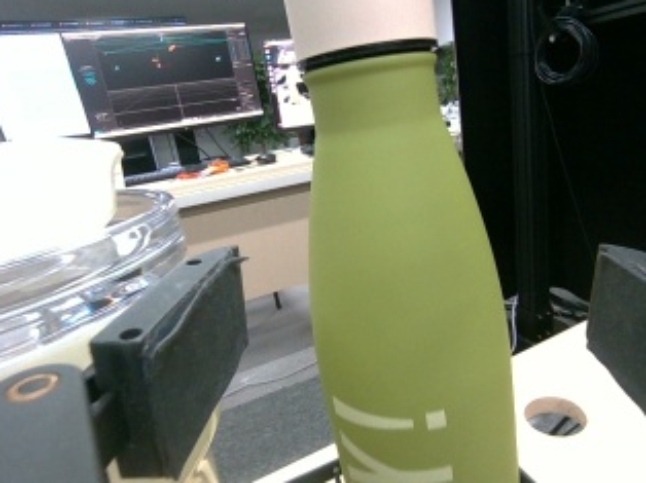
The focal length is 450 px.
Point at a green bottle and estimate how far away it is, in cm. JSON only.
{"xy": [406, 288], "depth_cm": 12.6}
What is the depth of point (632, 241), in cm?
122.0
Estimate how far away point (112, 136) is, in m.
1.56
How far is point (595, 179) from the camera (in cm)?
124.8
